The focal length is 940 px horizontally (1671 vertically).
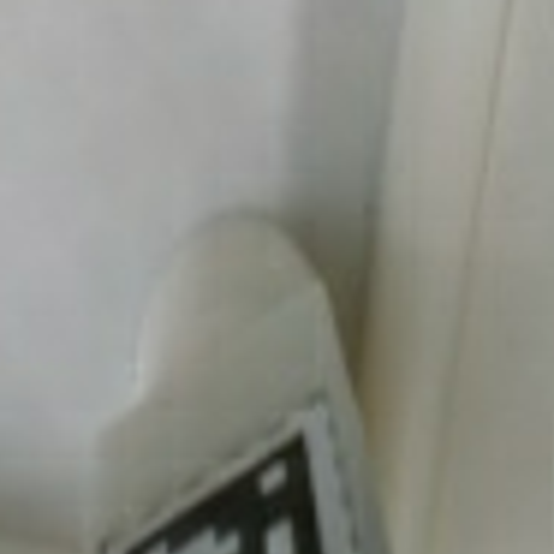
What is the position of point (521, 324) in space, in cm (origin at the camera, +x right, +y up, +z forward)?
(3.3, -0.4, 12.6)

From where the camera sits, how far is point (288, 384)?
0.345ft

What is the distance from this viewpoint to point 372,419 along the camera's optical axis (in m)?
0.141

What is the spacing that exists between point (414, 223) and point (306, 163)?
0.073 ft

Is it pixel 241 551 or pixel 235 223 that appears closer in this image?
pixel 241 551

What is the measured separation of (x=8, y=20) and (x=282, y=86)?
0.133ft

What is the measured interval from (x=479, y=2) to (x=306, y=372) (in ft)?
0.117

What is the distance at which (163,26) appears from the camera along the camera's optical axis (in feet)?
0.461

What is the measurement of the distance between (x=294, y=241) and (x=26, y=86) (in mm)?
42

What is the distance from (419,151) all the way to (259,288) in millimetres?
25

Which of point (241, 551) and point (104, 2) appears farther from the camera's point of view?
point (104, 2)

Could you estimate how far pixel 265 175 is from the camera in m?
0.146

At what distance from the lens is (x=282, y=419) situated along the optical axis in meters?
0.100

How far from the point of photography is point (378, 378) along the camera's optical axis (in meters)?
0.140

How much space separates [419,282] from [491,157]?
0.042ft

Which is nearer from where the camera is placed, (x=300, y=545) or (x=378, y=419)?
(x=300, y=545)

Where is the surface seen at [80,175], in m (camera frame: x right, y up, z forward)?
(-0.030, 0.009, 0.143)

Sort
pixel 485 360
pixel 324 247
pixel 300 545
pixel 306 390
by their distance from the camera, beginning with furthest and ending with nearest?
1. pixel 324 247
2. pixel 485 360
3. pixel 306 390
4. pixel 300 545

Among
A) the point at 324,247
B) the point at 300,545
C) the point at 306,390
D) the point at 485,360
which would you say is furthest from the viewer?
the point at 324,247

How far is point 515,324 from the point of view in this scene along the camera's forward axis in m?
0.126

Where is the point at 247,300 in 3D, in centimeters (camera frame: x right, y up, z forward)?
(-0.4, -0.2, 13.4)

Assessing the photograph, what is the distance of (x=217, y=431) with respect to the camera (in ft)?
0.344

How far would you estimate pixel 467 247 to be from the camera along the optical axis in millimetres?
123
